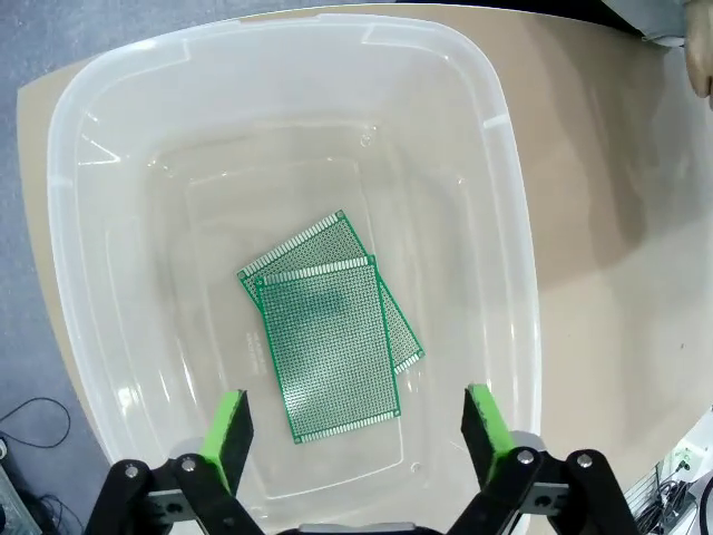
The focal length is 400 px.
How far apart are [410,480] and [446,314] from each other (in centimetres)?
14.2

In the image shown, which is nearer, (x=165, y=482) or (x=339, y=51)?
(x=165, y=482)

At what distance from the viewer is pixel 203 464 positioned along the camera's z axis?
0.099 m

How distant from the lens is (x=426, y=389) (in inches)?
11.40

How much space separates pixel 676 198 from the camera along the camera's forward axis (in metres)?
0.374

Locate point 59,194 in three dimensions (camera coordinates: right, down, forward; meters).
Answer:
(-0.118, -0.031, 0.126)

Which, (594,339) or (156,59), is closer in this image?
(156,59)

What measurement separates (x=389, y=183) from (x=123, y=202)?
0.574 feet

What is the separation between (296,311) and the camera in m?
0.256

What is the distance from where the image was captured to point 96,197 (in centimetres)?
15.6

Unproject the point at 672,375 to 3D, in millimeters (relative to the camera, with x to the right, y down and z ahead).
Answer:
(418, 138, 404)

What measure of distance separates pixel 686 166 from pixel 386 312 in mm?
450

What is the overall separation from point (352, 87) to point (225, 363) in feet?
0.620

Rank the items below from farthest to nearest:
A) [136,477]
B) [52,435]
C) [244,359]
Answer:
1. [52,435]
2. [244,359]
3. [136,477]

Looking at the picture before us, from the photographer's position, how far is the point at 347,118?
253 mm

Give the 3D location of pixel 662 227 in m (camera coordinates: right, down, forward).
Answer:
(0.350, -0.050, 0.366)

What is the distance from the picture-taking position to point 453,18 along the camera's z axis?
0.272 m

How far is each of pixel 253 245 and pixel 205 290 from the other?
0.042m

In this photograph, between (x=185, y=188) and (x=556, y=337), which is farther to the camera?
(x=556, y=337)

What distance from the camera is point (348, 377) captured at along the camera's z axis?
27.0cm

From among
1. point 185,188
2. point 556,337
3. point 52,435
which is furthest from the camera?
point 52,435

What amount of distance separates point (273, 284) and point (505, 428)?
0.581 ft

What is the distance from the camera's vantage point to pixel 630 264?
35.1cm
